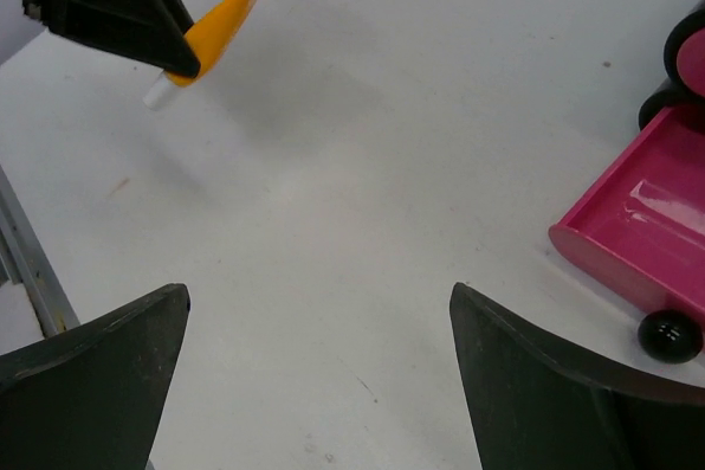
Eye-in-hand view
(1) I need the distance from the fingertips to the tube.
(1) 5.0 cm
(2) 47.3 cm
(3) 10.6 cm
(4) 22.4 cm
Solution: (4) 22.4 cm
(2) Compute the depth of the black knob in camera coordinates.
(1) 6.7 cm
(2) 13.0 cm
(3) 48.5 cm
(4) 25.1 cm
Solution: (4) 25.1 cm
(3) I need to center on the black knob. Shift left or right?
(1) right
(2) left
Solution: (1) right
